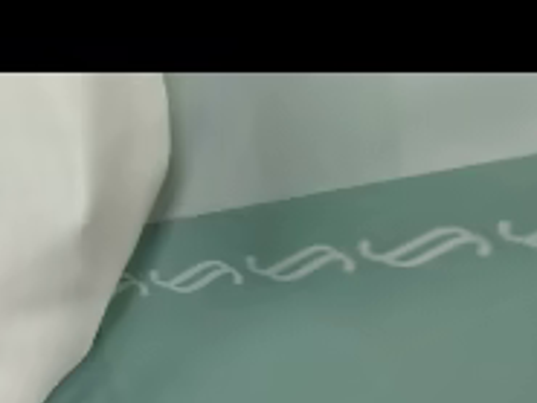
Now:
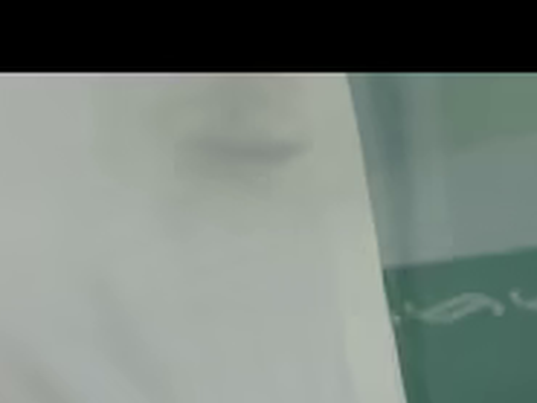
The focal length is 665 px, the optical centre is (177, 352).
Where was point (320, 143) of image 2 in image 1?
out of view
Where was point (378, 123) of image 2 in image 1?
out of view
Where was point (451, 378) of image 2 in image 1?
out of view
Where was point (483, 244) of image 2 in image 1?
out of view
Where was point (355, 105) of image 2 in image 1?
out of view
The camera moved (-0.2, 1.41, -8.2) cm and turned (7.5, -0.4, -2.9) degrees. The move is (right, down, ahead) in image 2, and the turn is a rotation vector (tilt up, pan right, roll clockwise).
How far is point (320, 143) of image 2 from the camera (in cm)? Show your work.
Match in image 1: out of view, so can't triangulate
Estimated depth ≈ 26.1 cm
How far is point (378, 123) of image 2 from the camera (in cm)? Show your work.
Match in image 1: out of view, so can't triangulate
Estimated depth ≈ 24.8 cm
